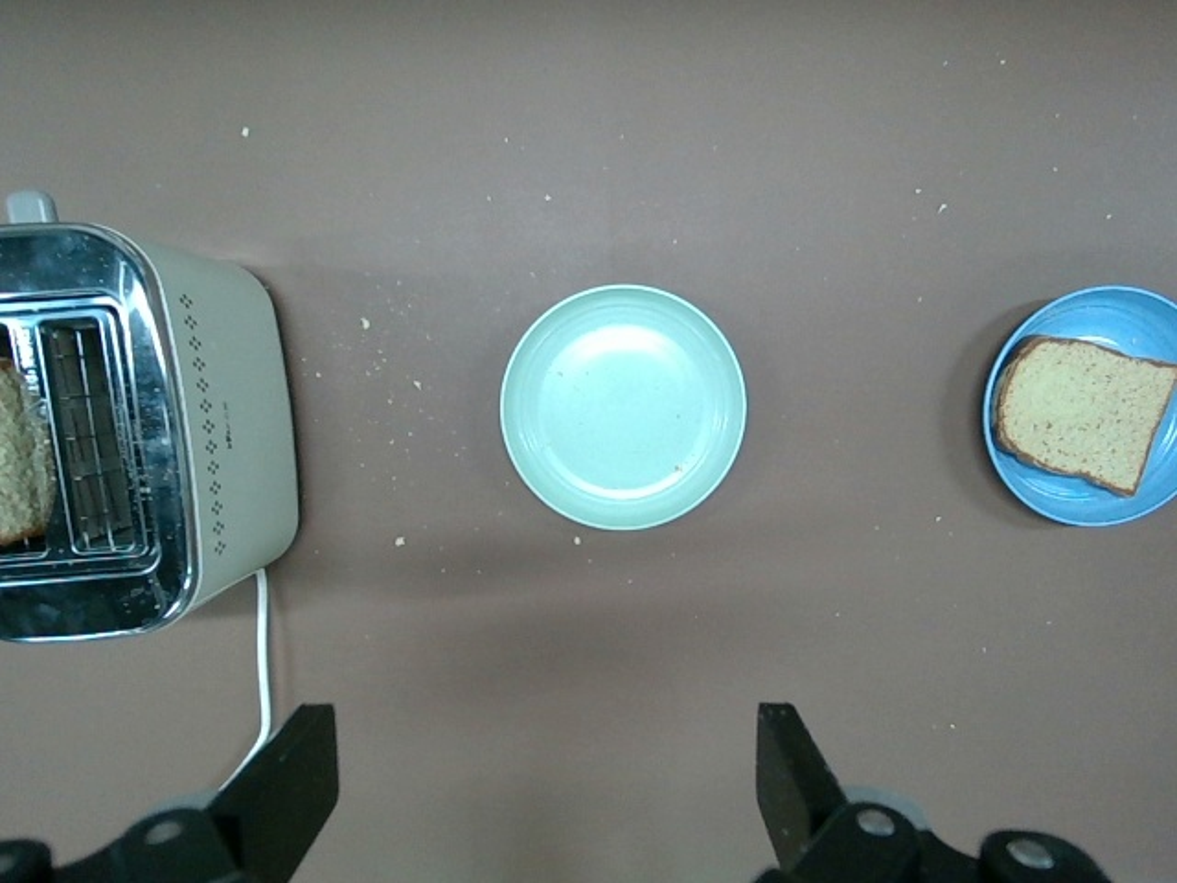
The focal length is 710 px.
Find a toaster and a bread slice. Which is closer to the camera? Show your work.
Toaster: pixel (140, 344), depth ≈ 40.8 cm
Bread slice: pixel (1080, 405), depth ≈ 57.3 cm
Depths: 40.8 < 57.3
Closer to the camera: toaster
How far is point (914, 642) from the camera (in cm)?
62.2
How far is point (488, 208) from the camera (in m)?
0.577
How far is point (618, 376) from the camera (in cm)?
58.9
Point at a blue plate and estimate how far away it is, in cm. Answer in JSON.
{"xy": [1130, 321], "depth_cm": 58.3}
